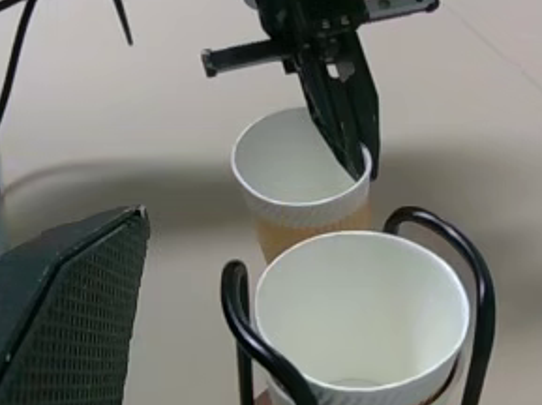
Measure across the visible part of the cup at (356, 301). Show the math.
Actual size ~ 7.0 cm
Endpoints: (309, 240), (432, 399)
Size in pixels = sqrt((432 - 309)**2 + (399 - 240)**2) = 201 px
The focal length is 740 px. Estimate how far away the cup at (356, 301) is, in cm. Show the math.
Depth = focal length * actual size / size in pixels = 740 * 7.0 / 201 = 25.8 cm
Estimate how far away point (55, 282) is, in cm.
7.4
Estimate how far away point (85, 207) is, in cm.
44.4
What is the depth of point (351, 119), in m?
0.358
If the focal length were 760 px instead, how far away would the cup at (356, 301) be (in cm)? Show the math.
Depth = focal length * actual size / size in pixels = 760 * 7.0 / 201 = 26.5 cm
